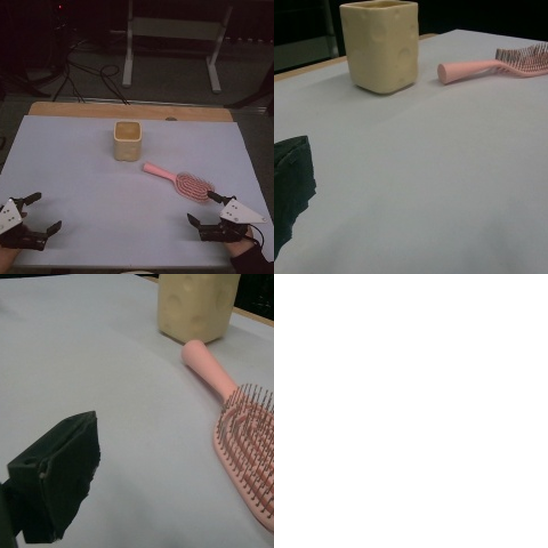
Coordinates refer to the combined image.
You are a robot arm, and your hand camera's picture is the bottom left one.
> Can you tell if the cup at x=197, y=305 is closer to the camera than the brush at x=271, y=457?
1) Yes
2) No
2)
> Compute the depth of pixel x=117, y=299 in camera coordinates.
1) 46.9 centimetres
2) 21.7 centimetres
1)
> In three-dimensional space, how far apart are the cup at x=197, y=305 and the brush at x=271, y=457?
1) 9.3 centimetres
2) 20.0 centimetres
2)
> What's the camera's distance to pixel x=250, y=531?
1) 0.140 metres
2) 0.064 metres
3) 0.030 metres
1)
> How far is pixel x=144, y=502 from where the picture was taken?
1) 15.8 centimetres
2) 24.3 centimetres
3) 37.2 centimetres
1)
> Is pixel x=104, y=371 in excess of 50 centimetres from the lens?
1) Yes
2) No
2)
